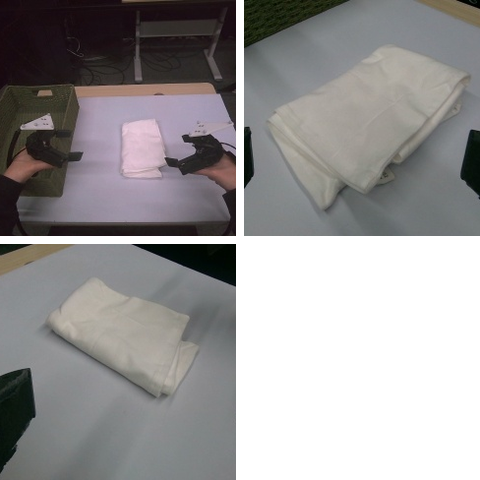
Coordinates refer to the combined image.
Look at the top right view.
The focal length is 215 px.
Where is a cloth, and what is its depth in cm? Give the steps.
Location: (373, 112)
Opposite edges: (291, 169), (458, 69)
Apparent span = √((458 − 291)² + (169 − 69)²) = 195 px
True span ≈ 21.5 cm
Distance from the camera = focal length × true span / apparent span = 215 × 21.5 / 195 = 23.7 cm
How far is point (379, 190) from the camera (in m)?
0.212
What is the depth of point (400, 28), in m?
0.371
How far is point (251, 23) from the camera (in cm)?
35.2
